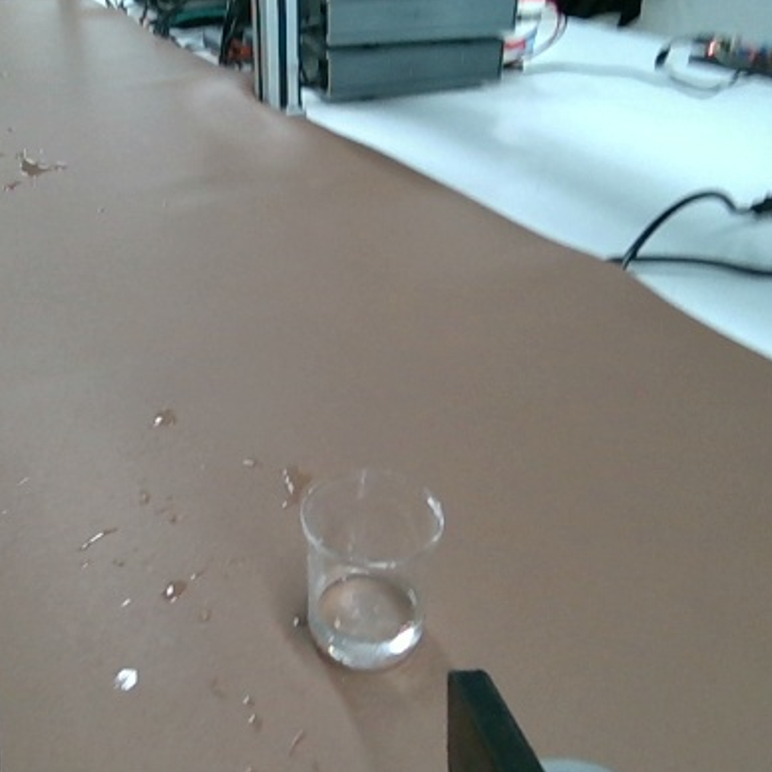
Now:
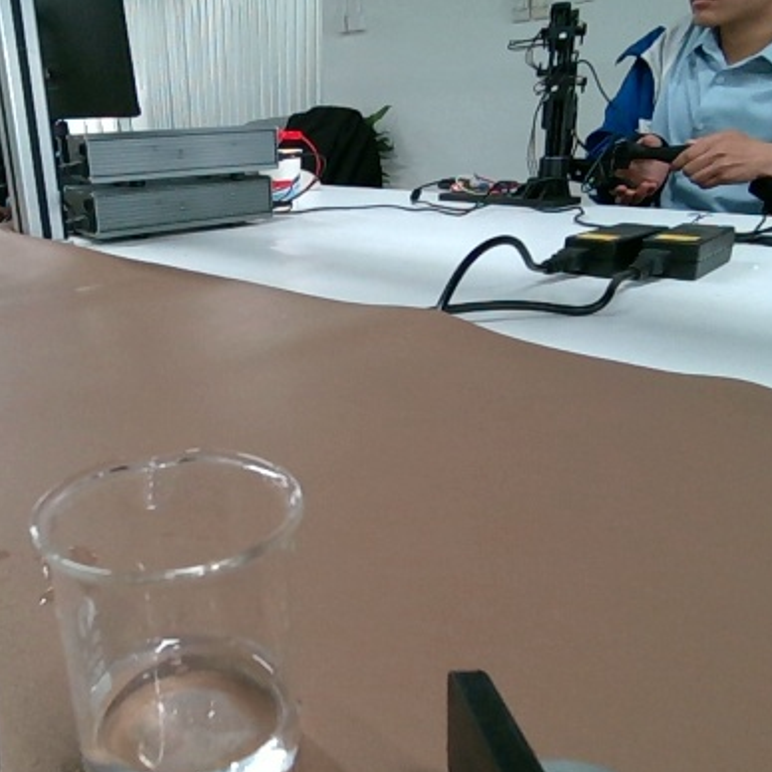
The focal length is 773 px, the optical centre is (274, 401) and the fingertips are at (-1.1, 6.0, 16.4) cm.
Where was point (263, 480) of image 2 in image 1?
[426, 507]
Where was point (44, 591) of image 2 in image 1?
[285, 498]
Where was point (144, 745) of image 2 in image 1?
[339, 617]
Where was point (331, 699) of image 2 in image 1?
[446, 608]
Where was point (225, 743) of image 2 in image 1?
[382, 626]
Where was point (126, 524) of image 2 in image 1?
[347, 507]
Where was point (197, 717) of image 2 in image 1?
[369, 607]
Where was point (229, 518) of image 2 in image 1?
[404, 522]
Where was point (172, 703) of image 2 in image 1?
[356, 595]
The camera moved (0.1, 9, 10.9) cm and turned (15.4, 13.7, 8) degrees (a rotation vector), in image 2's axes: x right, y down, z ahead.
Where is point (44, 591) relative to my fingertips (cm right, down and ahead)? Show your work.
Match in image 1: (285, 498)
Lens distortion: small
Without the rotation = (285, 498) rotated by (-15.4, -13.7, -8) degrees = (121, 739)
Parallax in y = 739 - 591 = 148 px
Pixels from centre = 739 - 401 = 338 px
Depth = (focal length * move down - pixels from centre * move ahead) / parallax = (773 * 9 - 338 * 10.9) / 148 = (6957 - 3684.2) / 148 = 3272.8 / 148 = 22.1 cm
Right of the camera = (x - centre x) * depth / focal length = (44 - 274) * 22.1 / 773 = -6.6 cm
Down from the camera = (y - centre y) * depth / focal length = (591 - 401) * 22.1 / 773 = 5.4 cm
Offset = (right, down, depth) - fingertips = (-6.6, 5.4, 22.1) - (-1.1, 6.0, 16.4) = (-5.5, -0.6, 5.7) cm
Between the fingers? no
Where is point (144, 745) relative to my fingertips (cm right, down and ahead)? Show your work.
Match in image 1: (339, 617)
Lens distortion: small
Without the rotation = (339, 617) rotated by (-15.4, -13.7, -8) degrees = (198, 868)
Parallax in y = 868 - 745 = 123 px
Pixels from centre = 868 - 401 = 467 px
Depth = (focal length * move down - pixels from centre * move ahead) / parallax = (773 * 9 - 467 * 10.9) / 123 = (6957 - 5090.3) / 123 = 1866.7 / 123 = 15.2 cm
Right of the camera = (x - centre x) * depth / focal length = (144 - 274) * 15.2 / 773 = -2.6 cm
Down from the camera = (y - centre y) * depth / focal length = (745 - 401) * 15.2 / 773 = 6.8 cm
Offset = (right, down, depth) - fingertips = (-2.6, 6.8, 15.2) - (-1.1, 6.0, 16.4) = (-1.5, 0.8, -1.2) cm
Between the fingers? yes
